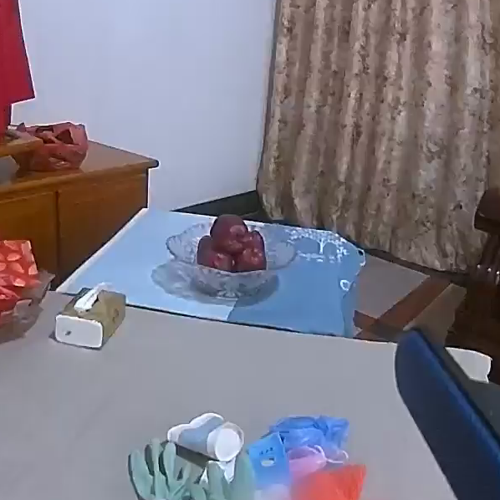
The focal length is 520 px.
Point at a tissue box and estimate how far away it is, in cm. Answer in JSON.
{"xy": [91, 314], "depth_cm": 83.2}
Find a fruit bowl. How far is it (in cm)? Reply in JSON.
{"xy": [226, 284], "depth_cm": 99.9}
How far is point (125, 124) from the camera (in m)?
2.281
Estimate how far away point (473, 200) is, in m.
2.225
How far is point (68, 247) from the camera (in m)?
1.687
